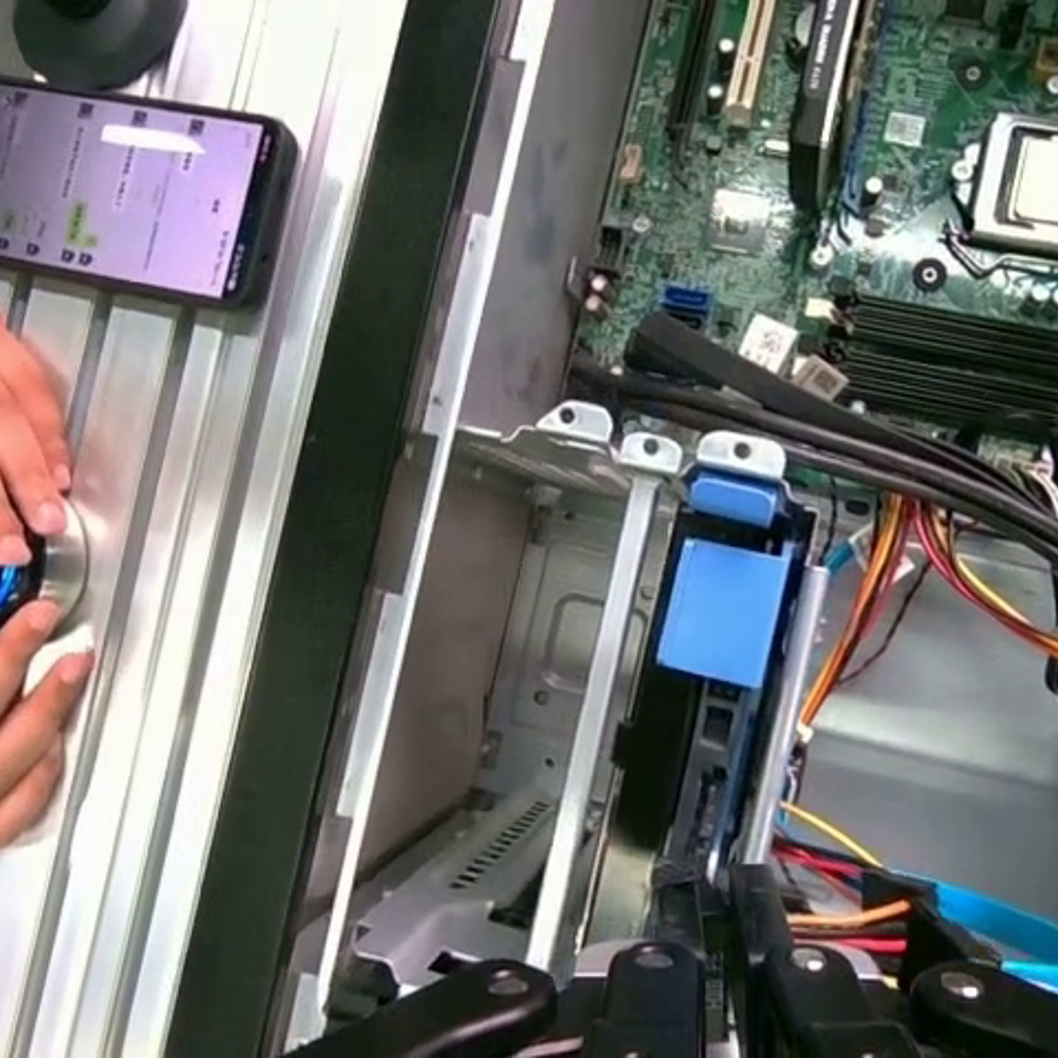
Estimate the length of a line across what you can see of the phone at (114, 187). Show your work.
True span ≈ 7.8 cm
Edges: (99, 285), (128, 98)
Span in pixels = √((128 − 99)² + (285 − 98)²) = 189 px
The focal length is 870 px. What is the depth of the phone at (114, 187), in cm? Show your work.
Depth = focal length × true span / span in pixels = 870 × 7.8 / 189 = 35.9 cm
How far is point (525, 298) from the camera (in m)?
0.273
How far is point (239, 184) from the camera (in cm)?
34.7
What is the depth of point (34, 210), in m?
0.360
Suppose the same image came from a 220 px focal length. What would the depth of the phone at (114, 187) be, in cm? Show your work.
Depth = focal length × true span / span in pixels = 220 × 7.8 / 189 = 9.1 cm
